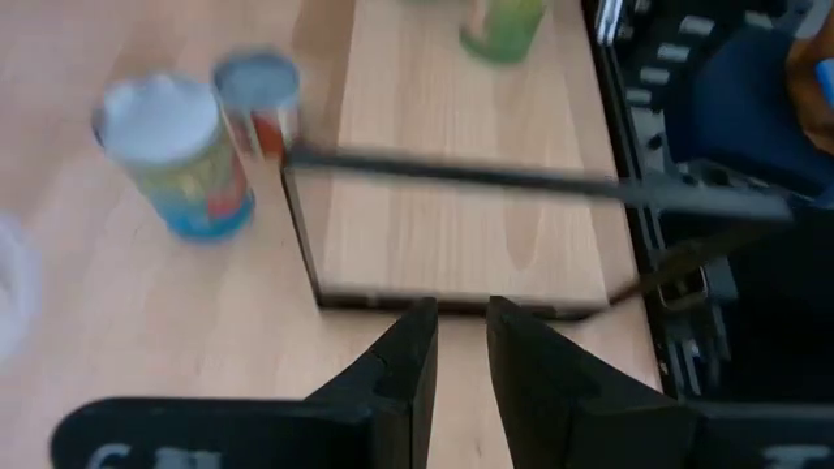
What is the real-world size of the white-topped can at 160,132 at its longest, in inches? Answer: 4.3 in.
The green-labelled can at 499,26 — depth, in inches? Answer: 13.7 in.
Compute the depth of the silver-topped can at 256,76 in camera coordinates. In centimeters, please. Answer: 32.4 cm.
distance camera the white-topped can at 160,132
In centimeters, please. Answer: 24.1 cm.
